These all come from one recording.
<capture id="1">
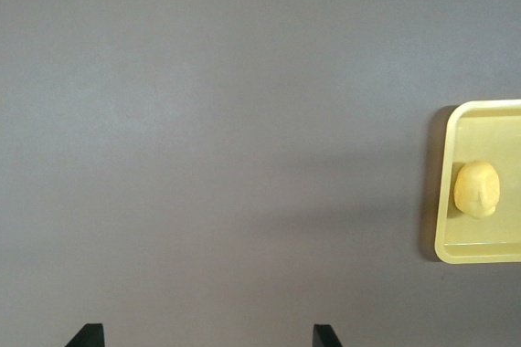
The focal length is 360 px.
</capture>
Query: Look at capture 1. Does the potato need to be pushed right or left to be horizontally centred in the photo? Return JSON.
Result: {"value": "left"}
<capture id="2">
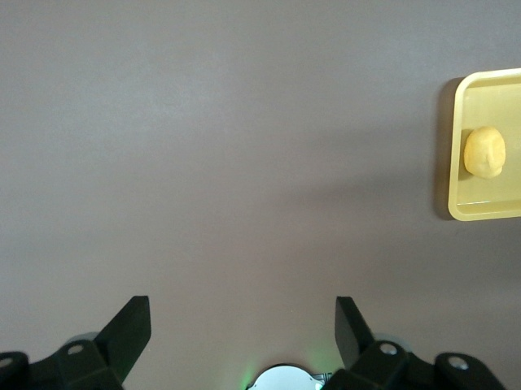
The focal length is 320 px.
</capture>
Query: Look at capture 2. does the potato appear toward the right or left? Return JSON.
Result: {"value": "right"}
